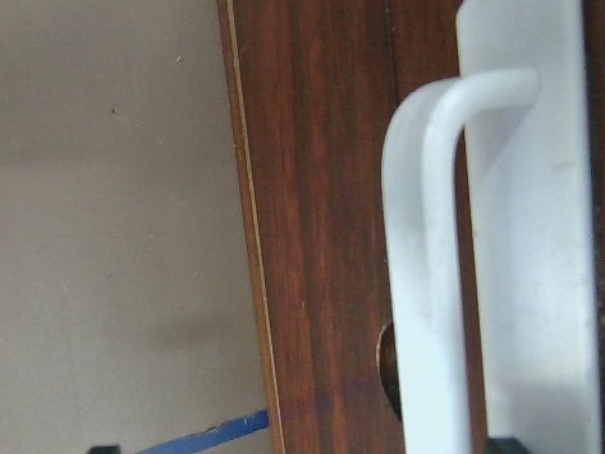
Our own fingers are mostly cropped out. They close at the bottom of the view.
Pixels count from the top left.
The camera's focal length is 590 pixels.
Relative to the jaws, the side-to-side position of the white bar handle at (x=424, y=307) is 0.02 m right.
In the camera picture, the jaws need to travel toward the white bar handle at (x=424, y=307) by going up.
The range from the camera to the white bar handle at (x=424, y=307) is 0.11 m.
